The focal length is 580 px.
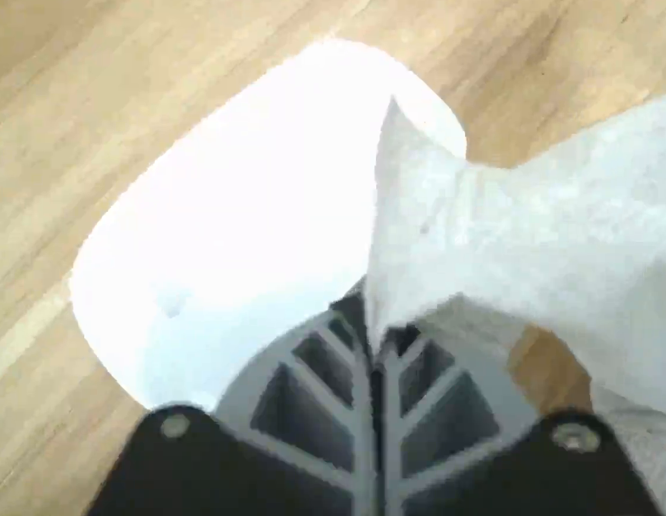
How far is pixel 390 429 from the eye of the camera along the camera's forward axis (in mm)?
88

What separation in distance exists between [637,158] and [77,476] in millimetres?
162

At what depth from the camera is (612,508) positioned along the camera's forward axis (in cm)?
6.5

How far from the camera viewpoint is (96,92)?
16.6 cm

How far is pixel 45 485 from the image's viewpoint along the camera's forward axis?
146 millimetres

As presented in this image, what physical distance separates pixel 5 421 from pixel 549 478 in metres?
0.138

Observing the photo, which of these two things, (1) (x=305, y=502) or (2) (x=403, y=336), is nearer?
(1) (x=305, y=502)

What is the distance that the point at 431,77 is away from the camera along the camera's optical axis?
0.542ft

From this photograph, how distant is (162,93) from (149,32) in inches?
0.88

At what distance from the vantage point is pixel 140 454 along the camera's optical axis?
7.8 cm

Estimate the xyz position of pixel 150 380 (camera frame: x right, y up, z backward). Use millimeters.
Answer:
(-45, -31, -146)

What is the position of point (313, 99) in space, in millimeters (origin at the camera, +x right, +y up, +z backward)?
(-6, 41, -147)

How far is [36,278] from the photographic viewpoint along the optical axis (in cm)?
15.6

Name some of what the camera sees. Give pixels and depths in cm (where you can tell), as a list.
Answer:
- mouse [246,221]: 14.6 cm
- wipe [563,237]

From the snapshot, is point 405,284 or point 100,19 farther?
point 100,19

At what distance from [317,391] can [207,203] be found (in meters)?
0.070

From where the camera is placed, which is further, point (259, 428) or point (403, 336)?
point (403, 336)

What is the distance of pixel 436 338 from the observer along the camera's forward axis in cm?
10.3
